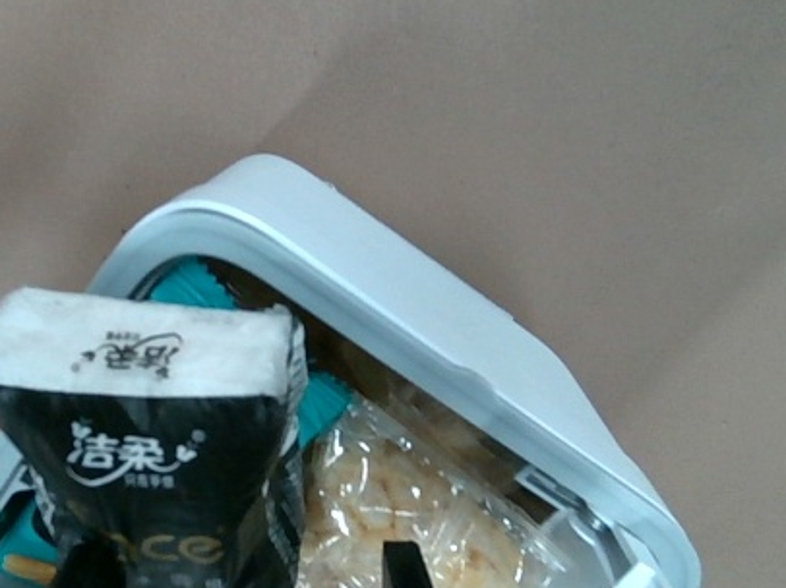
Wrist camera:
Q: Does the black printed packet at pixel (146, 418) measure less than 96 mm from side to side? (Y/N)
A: Y
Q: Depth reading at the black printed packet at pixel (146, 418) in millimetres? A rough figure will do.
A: 116
